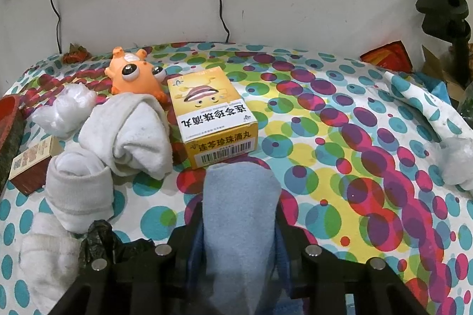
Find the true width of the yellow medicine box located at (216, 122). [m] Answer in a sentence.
Width-wise, the yellow medicine box located at (216, 122) comes in at 0.050 m.

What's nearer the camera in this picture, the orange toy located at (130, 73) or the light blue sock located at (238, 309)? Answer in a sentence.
When the orange toy located at (130, 73) and the light blue sock located at (238, 309) are compared by distance to the camera, the closer is the light blue sock.

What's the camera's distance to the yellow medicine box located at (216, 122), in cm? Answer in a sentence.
Looking through the camera, the yellow medicine box located at (216, 122) is about 14.2 cm away.

